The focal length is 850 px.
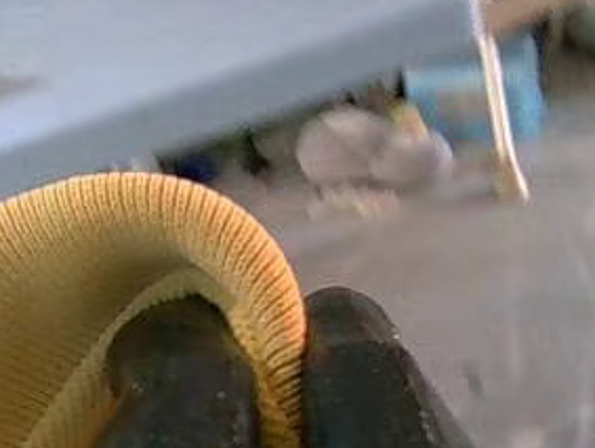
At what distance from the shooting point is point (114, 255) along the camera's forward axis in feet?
0.283

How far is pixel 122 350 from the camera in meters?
0.074

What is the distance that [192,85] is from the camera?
0.606 m

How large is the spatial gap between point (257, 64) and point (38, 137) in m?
0.162

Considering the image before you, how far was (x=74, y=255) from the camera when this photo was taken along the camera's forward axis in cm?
8.7

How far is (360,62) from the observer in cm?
64.4

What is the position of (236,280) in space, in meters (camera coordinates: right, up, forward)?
(-0.006, -0.005, 0.079)

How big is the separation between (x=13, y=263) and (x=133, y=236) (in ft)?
0.044

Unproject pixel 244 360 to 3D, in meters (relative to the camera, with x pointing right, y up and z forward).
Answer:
(-0.005, -0.012, 0.073)

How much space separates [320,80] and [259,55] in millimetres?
48

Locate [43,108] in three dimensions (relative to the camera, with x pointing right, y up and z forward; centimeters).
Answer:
(-18.7, 8.5, 62.2)

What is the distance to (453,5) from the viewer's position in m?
0.653

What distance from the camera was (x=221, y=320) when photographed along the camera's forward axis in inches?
3.01

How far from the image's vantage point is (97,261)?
8.7cm

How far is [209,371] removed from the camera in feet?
0.227
